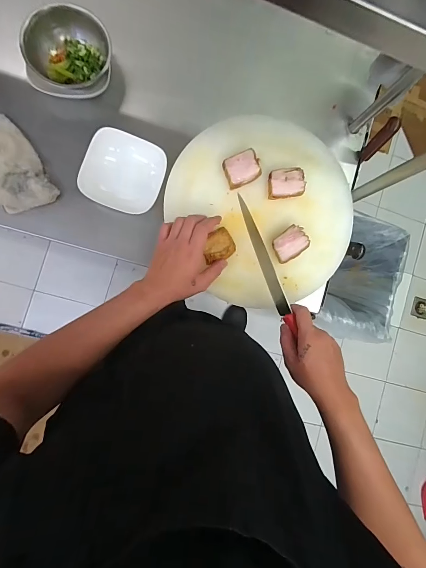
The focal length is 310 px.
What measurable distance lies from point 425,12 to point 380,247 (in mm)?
824

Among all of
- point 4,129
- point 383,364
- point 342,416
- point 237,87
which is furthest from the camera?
point 383,364

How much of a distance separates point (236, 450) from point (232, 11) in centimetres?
87.3

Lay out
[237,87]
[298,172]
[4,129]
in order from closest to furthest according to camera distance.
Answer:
1. [298,172]
2. [4,129]
3. [237,87]

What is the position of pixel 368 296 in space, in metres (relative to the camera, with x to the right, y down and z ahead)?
(0.525, 0.043, 0.999)

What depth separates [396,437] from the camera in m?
1.58

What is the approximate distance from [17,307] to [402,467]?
2066mm

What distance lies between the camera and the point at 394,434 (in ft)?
5.18

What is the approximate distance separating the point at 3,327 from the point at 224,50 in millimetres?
1417

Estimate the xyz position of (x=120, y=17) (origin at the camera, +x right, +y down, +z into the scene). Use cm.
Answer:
(-19.1, -55.7, 65.3)

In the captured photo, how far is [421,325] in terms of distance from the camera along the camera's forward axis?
1587mm

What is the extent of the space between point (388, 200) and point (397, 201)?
0.05m

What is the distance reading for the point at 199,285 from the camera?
1.714 ft

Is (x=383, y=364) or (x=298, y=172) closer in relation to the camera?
(x=298, y=172)

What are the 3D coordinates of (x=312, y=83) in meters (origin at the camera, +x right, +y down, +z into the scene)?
(0.232, -0.466, 0.690)

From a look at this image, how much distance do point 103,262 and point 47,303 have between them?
0.32 m

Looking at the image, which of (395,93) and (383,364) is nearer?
(395,93)

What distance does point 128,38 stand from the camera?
2.205 feet

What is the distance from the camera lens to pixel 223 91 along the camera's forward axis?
0.73 meters

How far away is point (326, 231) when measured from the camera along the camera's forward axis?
1.890ft

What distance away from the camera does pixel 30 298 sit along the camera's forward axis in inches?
58.00

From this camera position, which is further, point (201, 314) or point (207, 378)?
point (201, 314)

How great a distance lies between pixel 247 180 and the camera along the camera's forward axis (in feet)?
1.83
